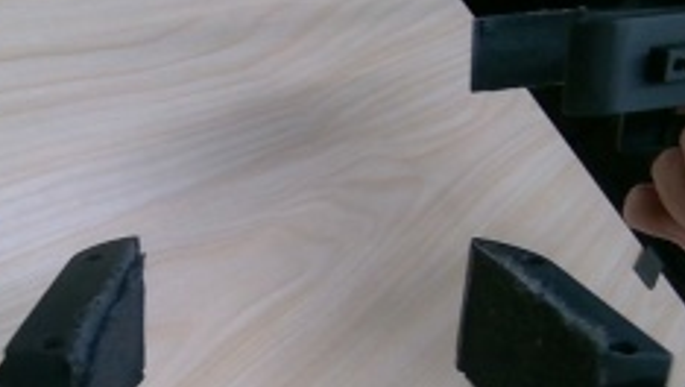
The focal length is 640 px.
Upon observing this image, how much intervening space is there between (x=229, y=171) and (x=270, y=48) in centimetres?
10.0

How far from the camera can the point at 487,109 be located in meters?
0.497

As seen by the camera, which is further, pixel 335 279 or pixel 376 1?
pixel 376 1

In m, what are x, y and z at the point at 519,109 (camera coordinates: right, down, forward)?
(0.135, -0.064, 0.529)

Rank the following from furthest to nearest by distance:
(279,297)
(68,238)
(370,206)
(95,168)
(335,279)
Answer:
1. (370,206)
2. (335,279)
3. (279,297)
4. (95,168)
5. (68,238)

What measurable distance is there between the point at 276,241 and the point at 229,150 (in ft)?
0.165

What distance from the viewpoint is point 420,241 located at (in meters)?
0.366

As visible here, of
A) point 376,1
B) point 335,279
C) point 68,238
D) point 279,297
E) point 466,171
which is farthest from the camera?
point 376,1

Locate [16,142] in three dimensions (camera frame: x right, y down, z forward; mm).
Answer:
(-128, -21, 236)

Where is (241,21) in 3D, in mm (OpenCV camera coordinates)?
(-58, -96, 362)

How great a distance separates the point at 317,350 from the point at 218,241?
2.57 inches

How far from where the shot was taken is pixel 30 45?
26.2 centimetres

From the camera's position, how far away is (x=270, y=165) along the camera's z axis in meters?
0.320

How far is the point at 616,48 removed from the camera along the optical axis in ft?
0.567

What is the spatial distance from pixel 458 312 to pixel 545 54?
172mm

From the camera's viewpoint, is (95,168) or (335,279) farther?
(335,279)

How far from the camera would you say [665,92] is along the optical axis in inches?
7.20

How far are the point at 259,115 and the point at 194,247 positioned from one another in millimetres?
95

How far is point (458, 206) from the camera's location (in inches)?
16.08

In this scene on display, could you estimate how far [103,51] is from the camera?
0.287 m

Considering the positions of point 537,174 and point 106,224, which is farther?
point 537,174

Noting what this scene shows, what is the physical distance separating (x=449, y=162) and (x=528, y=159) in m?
0.099

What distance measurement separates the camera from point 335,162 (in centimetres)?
35.3
